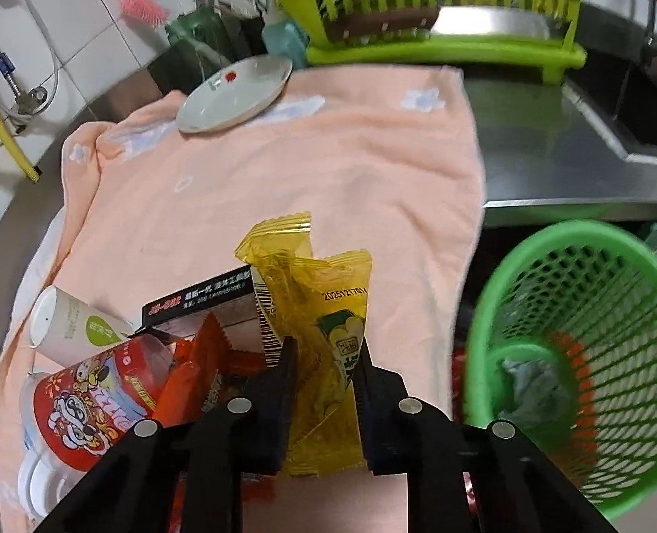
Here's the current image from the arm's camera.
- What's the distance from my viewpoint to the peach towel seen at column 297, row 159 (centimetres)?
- I'd say 28.8 centimetres.
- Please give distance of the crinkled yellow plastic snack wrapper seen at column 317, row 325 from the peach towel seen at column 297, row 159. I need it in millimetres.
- The distance is about 215 millimetres.
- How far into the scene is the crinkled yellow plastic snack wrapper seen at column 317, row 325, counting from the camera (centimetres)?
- Roughly 11.6 centimetres.
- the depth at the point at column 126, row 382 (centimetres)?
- 14.4 centimetres, roughly.
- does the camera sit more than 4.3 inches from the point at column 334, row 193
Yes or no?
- Yes.
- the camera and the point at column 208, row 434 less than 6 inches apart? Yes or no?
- Yes.
